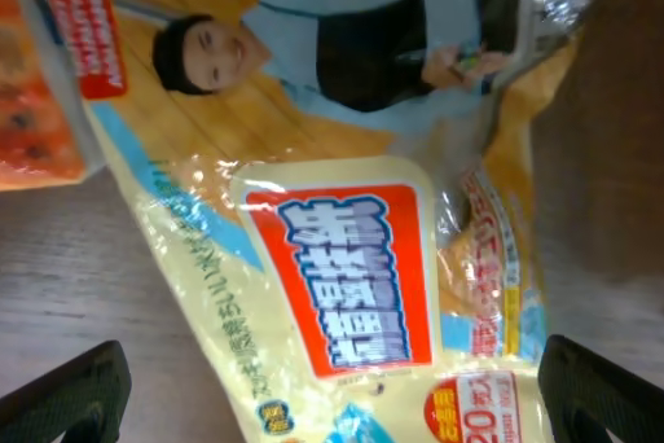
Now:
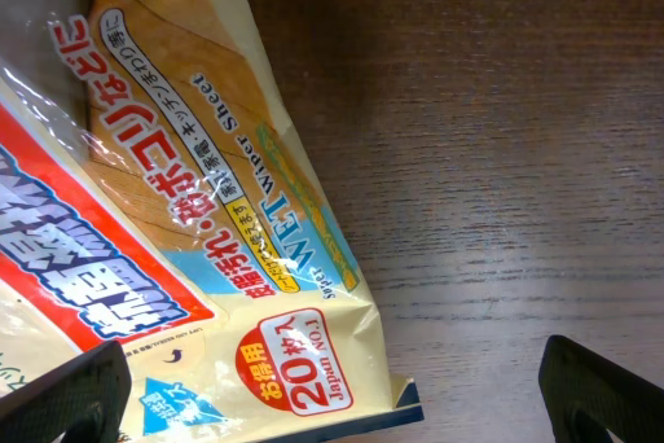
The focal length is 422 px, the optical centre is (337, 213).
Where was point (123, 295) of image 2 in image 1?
[372, 338]
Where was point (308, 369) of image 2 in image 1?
[489, 421]
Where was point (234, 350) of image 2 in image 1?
[427, 393]
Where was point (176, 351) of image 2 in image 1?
[381, 386]
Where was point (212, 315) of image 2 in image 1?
[430, 363]
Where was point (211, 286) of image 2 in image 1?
[451, 343]
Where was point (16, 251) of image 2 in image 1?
[319, 294]
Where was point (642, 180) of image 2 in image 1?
out of view
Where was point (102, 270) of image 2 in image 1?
[372, 317]
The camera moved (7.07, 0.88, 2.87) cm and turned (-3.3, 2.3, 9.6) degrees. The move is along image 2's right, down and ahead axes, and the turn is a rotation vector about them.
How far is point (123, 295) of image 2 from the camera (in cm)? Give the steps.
In image 1: (372, 338)
Lens distortion: small
Without the rotation = (372, 338) rotated by (3.3, -2.3, -9.6) degrees = (373, 306)
Parallax in x = 373 - 123 = 250 px
Pixels from centre = 373 - 337 = 36 px
Depth = (focal length · move right - pixels from centre · move ahead) / parallax = (422 · 7.07 - 36 · 2.87) / 250 = (2983.54 - 103.32) / 250 = 2880.22 / 250 = 11.5 cm
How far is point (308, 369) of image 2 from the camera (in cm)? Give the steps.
In image 1: (489, 421)
Lens distortion: small
Without the rotation = (489, 421) rotated by (3.3, -2.3, -9.6) degrees = (496, 363)
Parallax in x = 496 - 308 = 188 px
Pixels from centre = 496 - 337 = 159 px
Depth = (focal length · move right - pixels from centre · move ahead) / parallax = (422 · 7.07 - 159 · 2.87) / 188 = (2983.54 - 456.33) / 188 = 2527.21 / 188 = 13.4 cm
